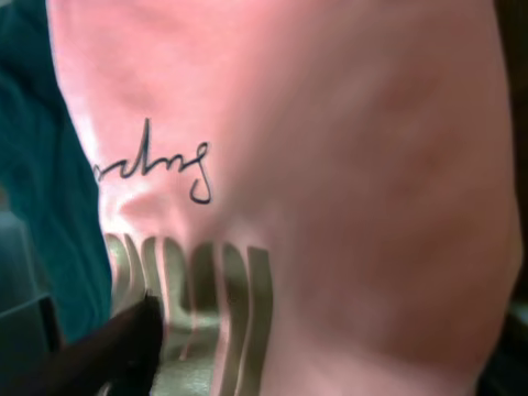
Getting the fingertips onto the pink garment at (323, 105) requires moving 4 mm right, 56 mm up and 10 mm forward.
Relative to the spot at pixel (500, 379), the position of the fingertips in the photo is higher.
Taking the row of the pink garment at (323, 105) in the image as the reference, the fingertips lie below it.
